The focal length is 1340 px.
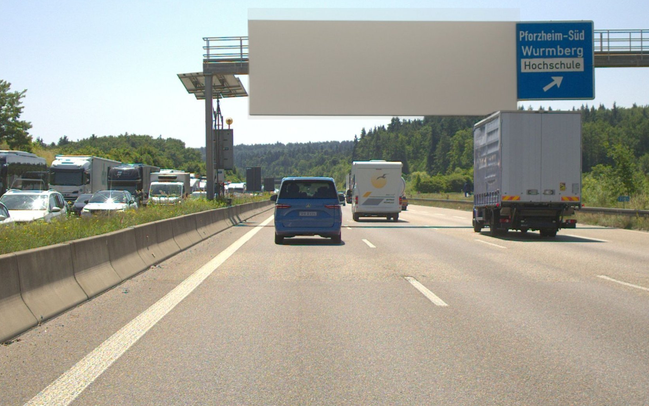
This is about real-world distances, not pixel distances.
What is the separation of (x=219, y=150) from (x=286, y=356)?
159ft

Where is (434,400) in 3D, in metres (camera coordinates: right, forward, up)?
(0.78, 9.50, -1.39)

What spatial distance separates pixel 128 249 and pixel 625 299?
28.0ft

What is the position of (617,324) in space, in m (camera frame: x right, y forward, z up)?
(3.22, 14.81, -1.33)

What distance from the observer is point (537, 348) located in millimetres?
12447

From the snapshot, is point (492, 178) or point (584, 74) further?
point (584, 74)

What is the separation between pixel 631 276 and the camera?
22.8 metres

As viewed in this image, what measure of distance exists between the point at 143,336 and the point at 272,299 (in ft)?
15.0

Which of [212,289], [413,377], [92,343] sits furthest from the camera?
[212,289]

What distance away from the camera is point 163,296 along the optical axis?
60.4ft

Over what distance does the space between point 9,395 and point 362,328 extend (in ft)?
17.1

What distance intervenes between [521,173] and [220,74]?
22.8 m

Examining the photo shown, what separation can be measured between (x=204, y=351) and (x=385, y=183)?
174ft

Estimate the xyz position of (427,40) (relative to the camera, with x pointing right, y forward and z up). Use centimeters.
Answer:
(458, 5992, 719)

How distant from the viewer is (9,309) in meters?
13.3

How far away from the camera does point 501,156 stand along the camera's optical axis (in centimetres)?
4426

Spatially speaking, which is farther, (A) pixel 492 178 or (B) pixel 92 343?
(A) pixel 492 178

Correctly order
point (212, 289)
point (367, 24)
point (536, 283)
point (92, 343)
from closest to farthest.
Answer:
1. point (92, 343)
2. point (212, 289)
3. point (536, 283)
4. point (367, 24)

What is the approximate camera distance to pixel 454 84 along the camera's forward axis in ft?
197

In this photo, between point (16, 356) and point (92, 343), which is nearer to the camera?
point (16, 356)

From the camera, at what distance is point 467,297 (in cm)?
1819

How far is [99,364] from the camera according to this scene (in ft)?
37.2

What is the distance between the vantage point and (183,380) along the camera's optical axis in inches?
409
